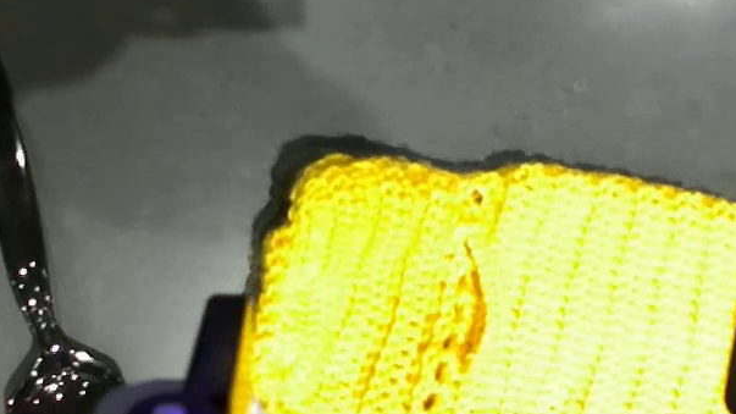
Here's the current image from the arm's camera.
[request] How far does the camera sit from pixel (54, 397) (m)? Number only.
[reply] 0.427
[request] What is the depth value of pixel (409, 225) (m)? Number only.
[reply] 0.438
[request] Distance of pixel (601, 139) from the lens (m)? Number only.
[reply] 0.485
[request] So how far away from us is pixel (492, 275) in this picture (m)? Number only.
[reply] 0.451
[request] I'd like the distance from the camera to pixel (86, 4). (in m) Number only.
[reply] 0.431
